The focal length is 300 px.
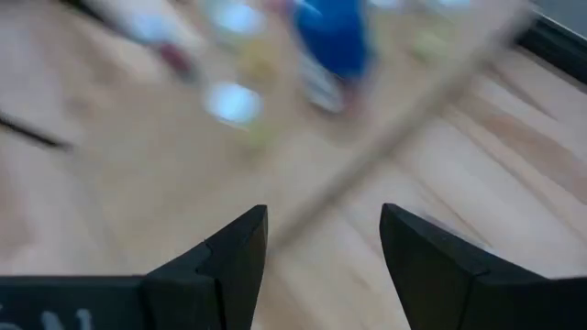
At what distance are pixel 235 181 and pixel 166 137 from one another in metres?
0.085

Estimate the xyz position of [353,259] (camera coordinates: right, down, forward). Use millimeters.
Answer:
(48, 79, 253)

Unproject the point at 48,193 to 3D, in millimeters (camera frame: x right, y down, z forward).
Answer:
(-281, 32, 335)

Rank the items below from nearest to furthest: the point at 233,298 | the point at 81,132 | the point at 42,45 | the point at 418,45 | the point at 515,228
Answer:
the point at 233,298, the point at 515,228, the point at 418,45, the point at 81,132, the point at 42,45

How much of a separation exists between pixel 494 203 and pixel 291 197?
171 mm

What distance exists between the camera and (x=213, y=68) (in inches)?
11.73

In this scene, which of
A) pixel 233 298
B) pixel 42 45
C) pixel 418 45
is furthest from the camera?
pixel 42 45

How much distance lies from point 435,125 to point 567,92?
0.397 ft

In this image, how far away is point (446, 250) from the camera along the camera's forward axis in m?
0.070

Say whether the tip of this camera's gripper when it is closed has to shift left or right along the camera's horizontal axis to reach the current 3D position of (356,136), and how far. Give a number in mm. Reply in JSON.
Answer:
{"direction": "right", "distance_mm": 38}

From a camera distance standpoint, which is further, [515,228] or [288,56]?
[288,56]

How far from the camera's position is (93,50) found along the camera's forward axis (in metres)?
0.408

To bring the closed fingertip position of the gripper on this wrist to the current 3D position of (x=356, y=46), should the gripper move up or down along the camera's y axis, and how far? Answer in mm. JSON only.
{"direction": "up", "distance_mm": 86}

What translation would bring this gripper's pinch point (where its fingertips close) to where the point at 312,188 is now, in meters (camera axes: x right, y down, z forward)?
(0.002, -0.001, 0.127)

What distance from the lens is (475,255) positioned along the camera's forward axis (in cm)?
6.7

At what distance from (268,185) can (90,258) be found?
207 mm

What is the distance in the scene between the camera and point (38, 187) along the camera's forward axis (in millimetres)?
341

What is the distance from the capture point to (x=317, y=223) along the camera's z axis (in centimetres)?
26.8

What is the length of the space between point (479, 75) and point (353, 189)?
0.170 metres

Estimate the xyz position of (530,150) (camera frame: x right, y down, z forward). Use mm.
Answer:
(204, -13, 259)

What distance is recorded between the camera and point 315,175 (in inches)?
9.43

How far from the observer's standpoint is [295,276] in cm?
25.7

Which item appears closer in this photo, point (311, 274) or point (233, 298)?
point (233, 298)

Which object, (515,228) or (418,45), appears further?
(418,45)

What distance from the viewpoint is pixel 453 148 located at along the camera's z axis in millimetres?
272

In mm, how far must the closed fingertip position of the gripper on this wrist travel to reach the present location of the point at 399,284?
33
